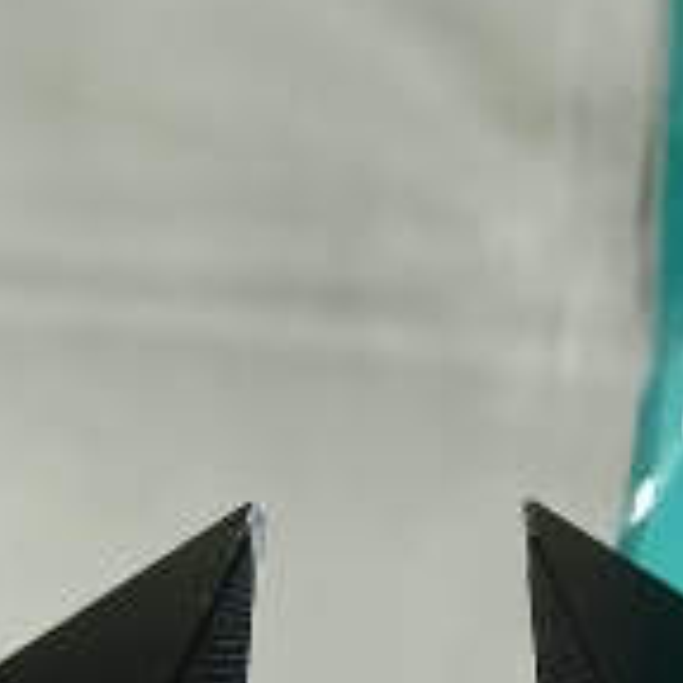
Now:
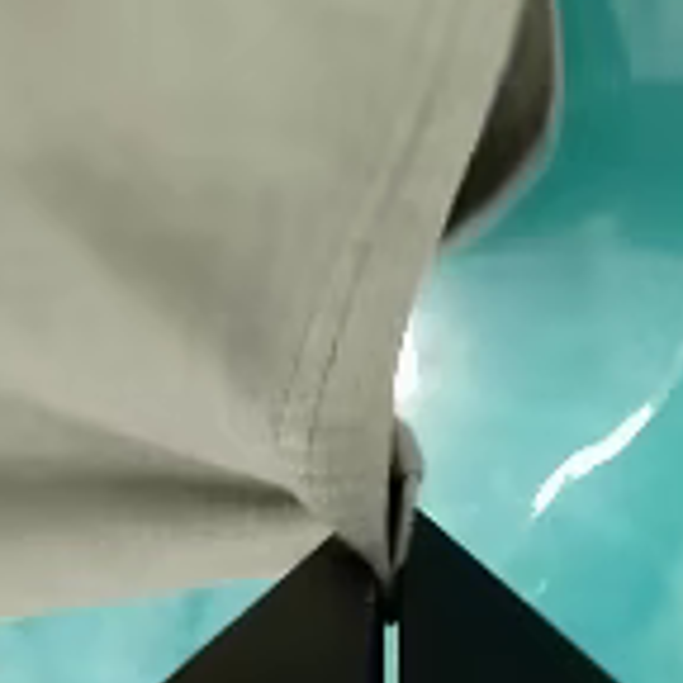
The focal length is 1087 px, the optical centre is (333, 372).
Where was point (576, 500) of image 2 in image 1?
out of view
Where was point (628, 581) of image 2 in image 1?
out of view
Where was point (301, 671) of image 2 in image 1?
on the gripper
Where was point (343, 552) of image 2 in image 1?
on the gripper
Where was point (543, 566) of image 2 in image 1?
out of view
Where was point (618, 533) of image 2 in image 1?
out of view
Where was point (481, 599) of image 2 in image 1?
on the gripper
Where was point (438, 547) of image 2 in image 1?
on the gripper
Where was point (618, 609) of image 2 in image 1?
out of view
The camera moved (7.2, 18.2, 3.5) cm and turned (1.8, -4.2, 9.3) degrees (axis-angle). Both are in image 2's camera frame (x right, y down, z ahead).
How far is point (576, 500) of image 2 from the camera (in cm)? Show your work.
Match in image 1: out of view, so can't triangulate
Depth by eye ≈ 28.1 cm
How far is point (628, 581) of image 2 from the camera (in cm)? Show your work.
Match in image 1: out of view, so can't triangulate
Depth by eye ≈ 28.6 cm
